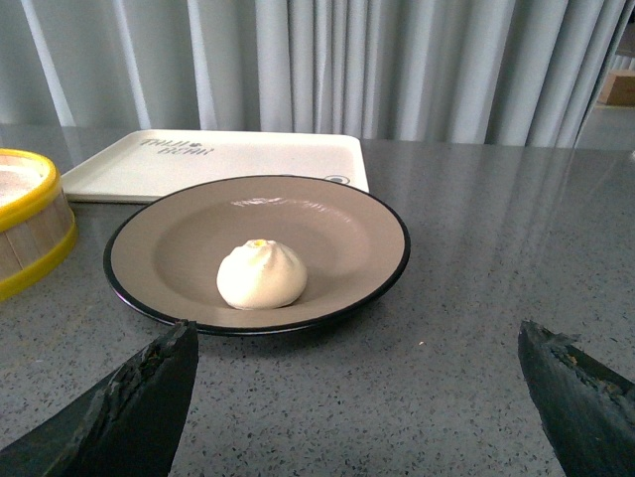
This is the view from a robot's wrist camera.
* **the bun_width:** 5.7 cm
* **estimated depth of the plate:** 35.6 cm
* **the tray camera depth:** 60.8 cm
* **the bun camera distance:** 23.7 cm
